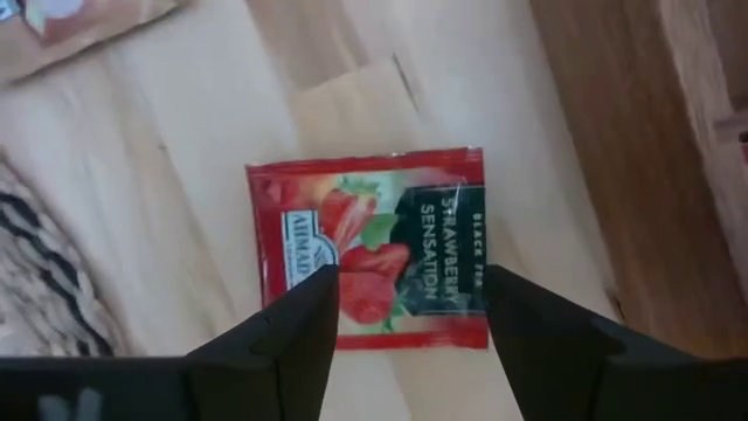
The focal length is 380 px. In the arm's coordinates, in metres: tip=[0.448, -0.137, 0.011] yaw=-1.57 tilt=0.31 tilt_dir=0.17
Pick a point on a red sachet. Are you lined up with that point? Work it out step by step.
Red sachet: pixel (372, 247)
Where the gripper would land: (409, 272)
Offset right in the picture ~ -0.011 m
Offset up in the picture ~ 0.008 m
Picture right, in the arm's axes = (cos(yaw), sin(yaw)) = (cos(-1.57), sin(-1.57)) = (0.001, -1.000)
Picture up, in the arm's axes = (-sin(yaw), cos(yaw)) = (1.000, 0.001)
Move = offset right * picture right + offset up * picture up = -0.011 * (0.001, -1.000) + 0.008 * (1.000, 0.001) = (0.008, 0.011) m
Target = tip + move = (0.448, -0.137) + (0.008, 0.011) = (0.456, -0.126) m
Length of the move = sqrt(0.008**2 + 0.011**2) = 0.014 m
Lined up (within 0.02 m)? 0.014 < 0.02, so yes
